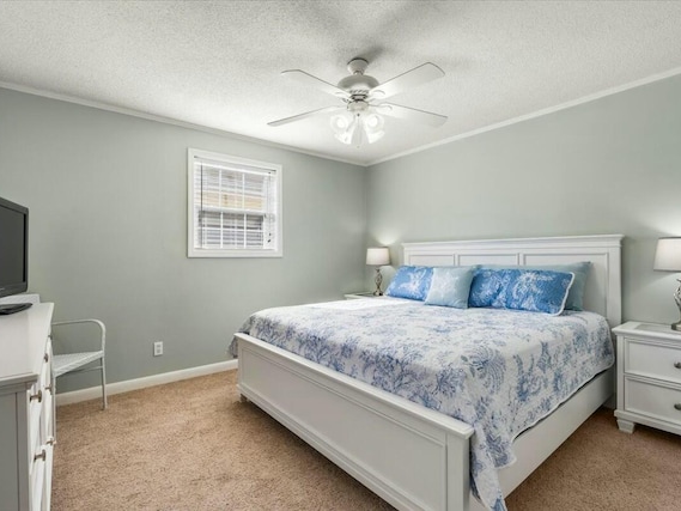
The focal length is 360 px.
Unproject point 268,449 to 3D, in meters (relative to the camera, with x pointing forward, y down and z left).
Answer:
(2.19, 1.18, 0.44)

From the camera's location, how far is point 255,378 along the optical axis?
268 cm

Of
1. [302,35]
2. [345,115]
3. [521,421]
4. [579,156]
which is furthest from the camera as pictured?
[579,156]

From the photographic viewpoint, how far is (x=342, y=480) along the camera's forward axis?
1.88 meters

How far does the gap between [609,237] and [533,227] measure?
632 mm

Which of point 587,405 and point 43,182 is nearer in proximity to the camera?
point 587,405

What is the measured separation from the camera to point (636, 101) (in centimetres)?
261

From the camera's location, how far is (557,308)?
2.50 meters

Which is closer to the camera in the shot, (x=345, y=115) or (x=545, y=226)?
(x=345, y=115)

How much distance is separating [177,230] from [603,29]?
3505 millimetres

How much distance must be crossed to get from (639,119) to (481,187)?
4.29 feet

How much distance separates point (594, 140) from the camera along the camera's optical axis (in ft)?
9.26

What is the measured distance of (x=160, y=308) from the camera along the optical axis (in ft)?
10.9

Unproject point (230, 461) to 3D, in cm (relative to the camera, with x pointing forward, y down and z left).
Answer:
(208, 118, 63)

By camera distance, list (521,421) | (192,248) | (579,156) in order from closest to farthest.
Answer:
(521,421)
(579,156)
(192,248)

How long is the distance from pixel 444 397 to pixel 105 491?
5.78ft

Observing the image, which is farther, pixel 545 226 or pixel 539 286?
pixel 545 226

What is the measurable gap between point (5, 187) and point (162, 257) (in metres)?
1.17

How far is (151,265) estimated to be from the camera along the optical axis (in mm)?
3281

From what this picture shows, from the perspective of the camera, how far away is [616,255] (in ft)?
8.74

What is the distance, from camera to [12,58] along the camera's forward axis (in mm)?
2333

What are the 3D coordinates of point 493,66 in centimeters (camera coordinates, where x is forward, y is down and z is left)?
(240, -128, -103)

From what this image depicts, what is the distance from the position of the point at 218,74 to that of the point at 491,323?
8.17 ft
